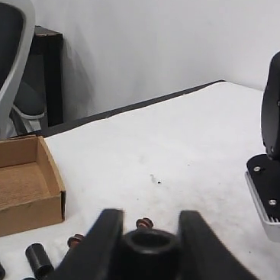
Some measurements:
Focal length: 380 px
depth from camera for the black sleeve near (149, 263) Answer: About 10cm.
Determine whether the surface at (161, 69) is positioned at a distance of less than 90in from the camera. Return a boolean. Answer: True
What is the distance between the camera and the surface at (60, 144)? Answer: About 61cm.
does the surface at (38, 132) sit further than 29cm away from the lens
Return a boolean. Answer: True
